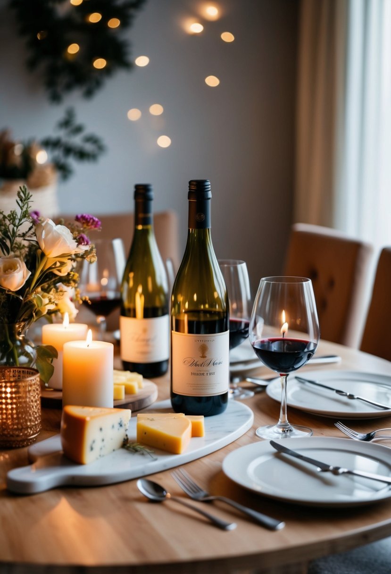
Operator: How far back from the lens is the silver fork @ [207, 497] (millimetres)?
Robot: 1025
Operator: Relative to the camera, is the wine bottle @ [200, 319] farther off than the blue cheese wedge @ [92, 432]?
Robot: Yes
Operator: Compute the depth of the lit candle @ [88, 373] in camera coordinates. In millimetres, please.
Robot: 1191
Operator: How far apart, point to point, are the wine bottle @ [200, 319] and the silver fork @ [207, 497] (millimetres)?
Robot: 360
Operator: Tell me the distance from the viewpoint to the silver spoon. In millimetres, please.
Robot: 1040
